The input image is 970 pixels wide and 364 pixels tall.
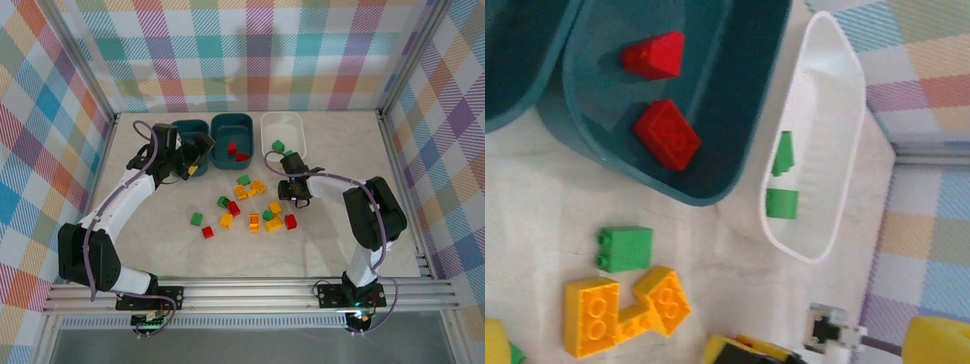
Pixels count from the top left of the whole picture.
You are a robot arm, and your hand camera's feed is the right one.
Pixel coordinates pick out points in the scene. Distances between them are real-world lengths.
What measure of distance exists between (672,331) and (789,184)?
0.792 feet

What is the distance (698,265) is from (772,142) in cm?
13.7

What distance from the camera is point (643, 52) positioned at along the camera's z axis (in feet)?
0.905

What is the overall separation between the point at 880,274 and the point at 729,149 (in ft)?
2.032

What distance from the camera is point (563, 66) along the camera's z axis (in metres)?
0.194

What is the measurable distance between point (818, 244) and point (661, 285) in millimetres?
207

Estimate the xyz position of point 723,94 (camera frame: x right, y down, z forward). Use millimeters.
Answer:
(-4, -76, 350)

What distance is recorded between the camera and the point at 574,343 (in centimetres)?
26.1

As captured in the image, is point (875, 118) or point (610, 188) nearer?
point (610, 188)

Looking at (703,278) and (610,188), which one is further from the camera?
(703,278)

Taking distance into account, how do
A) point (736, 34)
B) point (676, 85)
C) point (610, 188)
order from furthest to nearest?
point (736, 34) → point (676, 85) → point (610, 188)

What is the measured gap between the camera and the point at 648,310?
30.9cm

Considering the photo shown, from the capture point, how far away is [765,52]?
0.345m

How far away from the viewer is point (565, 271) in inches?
10.71

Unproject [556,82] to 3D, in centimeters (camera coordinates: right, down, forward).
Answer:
(-8.8, -5.1, 20.1)

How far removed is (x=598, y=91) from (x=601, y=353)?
7.83 inches

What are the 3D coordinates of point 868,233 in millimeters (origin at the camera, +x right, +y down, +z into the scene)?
(255, 93, 737)

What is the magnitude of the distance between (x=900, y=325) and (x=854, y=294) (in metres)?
0.140

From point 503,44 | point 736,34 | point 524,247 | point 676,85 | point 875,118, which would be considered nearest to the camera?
point 503,44

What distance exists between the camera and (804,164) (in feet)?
1.662

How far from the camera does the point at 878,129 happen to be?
73.3 centimetres

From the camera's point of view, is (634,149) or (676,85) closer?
(634,149)

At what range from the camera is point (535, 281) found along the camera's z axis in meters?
0.255
